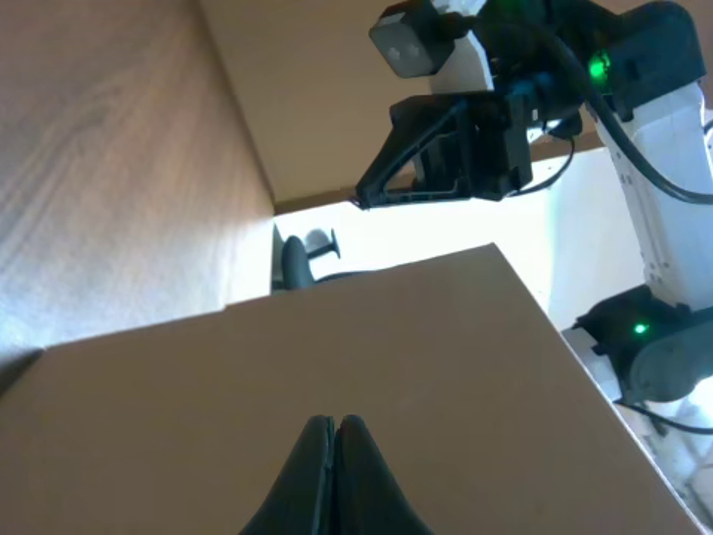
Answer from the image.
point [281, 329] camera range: 0.199 m
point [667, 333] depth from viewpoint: 0.397 m
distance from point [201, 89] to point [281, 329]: 0.449 m
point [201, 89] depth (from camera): 0.554 m
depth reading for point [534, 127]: 0.340 m
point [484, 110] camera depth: 0.312 m
